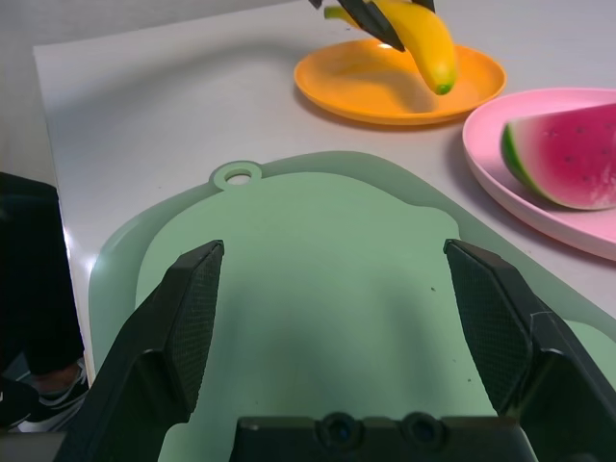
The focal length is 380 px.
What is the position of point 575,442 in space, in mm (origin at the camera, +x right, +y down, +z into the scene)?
(52, 40, 72)

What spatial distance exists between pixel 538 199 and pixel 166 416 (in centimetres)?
24.1

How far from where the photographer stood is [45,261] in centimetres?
45.0

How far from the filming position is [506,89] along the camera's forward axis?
1.152 feet

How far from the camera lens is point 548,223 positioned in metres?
0.205

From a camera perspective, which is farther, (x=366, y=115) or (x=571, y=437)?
(x=366, y=115)

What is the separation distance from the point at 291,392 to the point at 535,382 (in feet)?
0.339

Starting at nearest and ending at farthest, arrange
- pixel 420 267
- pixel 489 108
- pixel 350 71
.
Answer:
1. pixel 420 267
2. pixel 489 108
3. pixel 350 71

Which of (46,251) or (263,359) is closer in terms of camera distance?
(263,359)

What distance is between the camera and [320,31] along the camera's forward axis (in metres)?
0.514

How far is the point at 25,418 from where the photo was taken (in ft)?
2.300

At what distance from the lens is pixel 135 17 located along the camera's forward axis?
851 mm

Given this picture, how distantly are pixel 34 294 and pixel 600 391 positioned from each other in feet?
1.838

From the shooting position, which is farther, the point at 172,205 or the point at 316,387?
the point at 172,205

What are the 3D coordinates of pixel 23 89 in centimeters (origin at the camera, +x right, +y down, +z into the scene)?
(-63.9, -32.3, 85.8)

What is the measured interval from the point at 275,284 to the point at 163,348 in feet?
0.424

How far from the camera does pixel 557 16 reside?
486 millimetres

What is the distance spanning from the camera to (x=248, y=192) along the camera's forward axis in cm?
25.8

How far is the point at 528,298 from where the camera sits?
0.089 metres

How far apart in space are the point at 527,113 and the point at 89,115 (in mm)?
397

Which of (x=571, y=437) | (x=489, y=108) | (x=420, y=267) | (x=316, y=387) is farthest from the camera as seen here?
(x=489, y=108)

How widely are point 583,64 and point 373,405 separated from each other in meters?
0.422

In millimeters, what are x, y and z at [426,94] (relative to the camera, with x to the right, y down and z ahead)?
(116, -128, 353)
